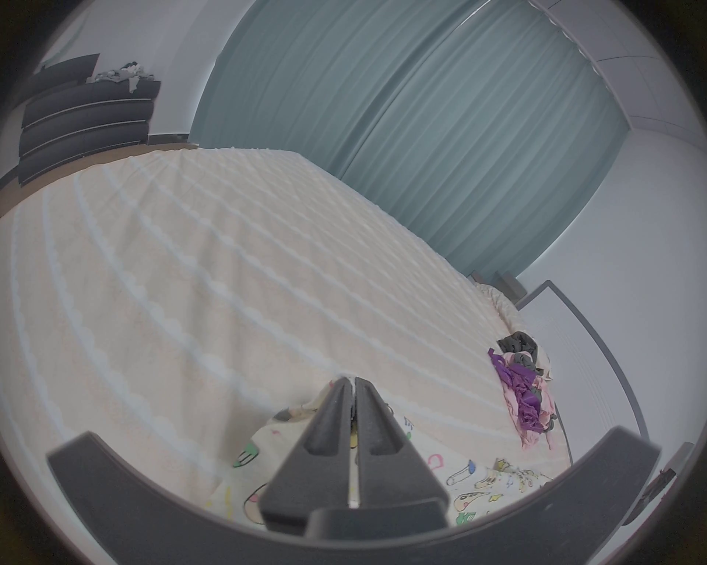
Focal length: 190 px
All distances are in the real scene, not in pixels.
How far off is the spot at pixel x=399, y=334 from the spot at pixel x=440, y=152?
128.9 cm
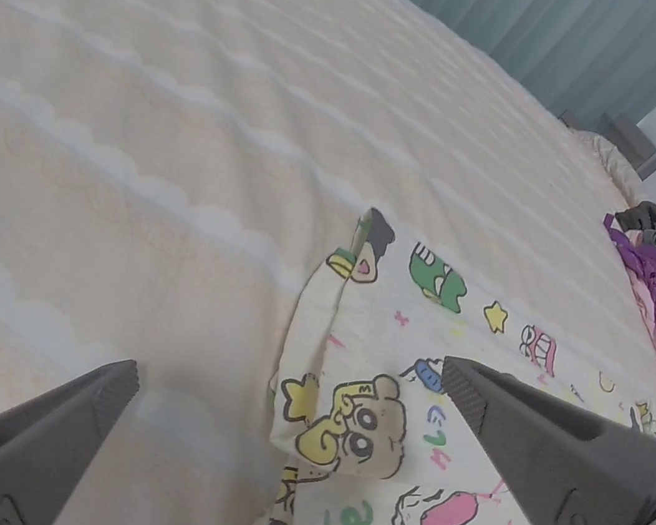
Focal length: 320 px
How far off is the spot at pixel x=281, y=319 from the spot at pixel x=161, y=265?
5.5 cm
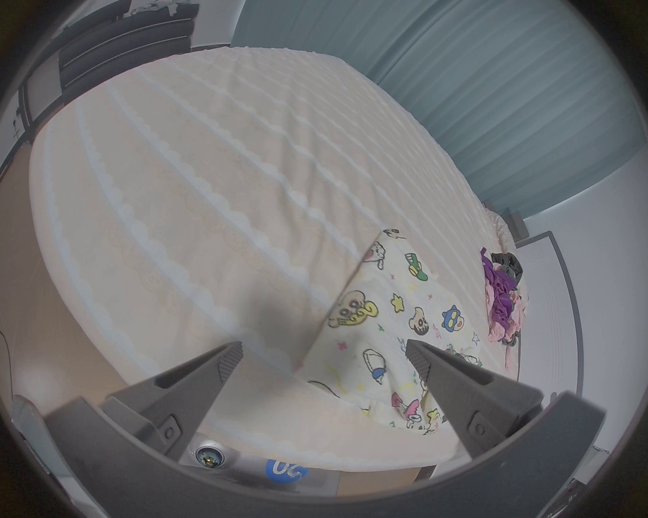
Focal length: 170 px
How far off is the spot at pixel x=393, y=223 from the spot at pixel x=398, y=236?
5.8 cm
